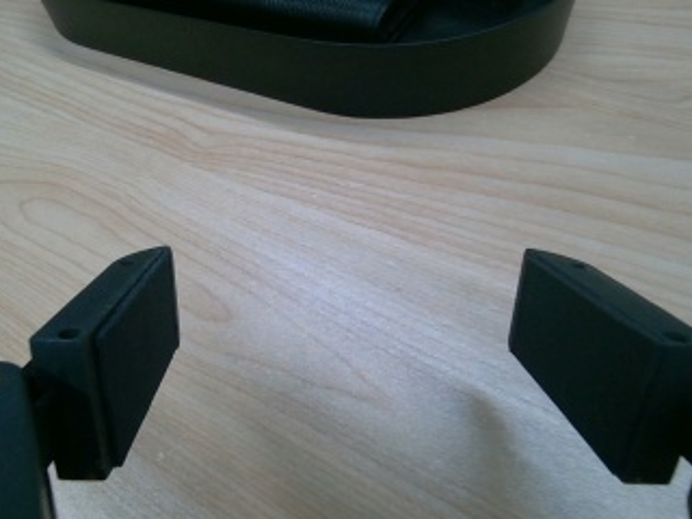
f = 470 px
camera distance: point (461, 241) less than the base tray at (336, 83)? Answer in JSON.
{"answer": true}

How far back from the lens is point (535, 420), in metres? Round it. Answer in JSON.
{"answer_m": 0.11}

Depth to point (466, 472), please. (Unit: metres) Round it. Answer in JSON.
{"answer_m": 0.11}

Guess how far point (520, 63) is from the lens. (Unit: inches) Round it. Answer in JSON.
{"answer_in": 7}

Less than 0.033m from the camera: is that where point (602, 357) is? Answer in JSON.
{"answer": false}

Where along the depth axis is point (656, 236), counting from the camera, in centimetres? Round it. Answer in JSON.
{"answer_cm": 14}

